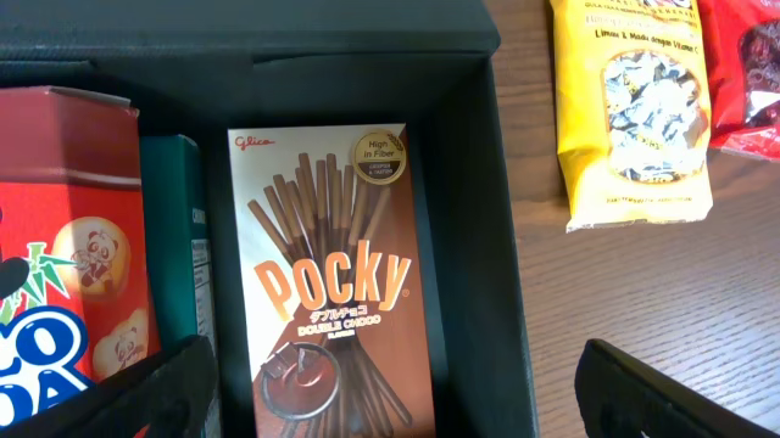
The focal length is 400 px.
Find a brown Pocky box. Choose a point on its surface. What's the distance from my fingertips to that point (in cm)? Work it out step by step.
Where the fingertips would meet: pixel (389, 359), depth ≈ 9.5 cm
Brown Pocky box: pixel (329, 287), depth ≈ 16.7 cm
Ahead = object depth - fingertip depth = 16.7 - 9.5 = 7.2 cm
Right of the fingertips ≈ -2.6 cm
Down from the fingertips ≈ -0.5 cm
Straight-line distance = √(ahead² + right² + down²) = √(7.2² + (-2.6)² + (-0.5)²) = 7.7 cm
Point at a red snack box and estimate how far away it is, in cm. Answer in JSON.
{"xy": [68, 243], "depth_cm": 9.1}
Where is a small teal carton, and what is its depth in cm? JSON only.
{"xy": [171, 243], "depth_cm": 13.9}
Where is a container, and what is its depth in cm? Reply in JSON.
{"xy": [469, 183], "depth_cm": 15.2}
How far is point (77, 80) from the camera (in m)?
0.109
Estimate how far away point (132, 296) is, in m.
0.106
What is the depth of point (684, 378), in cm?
24.9
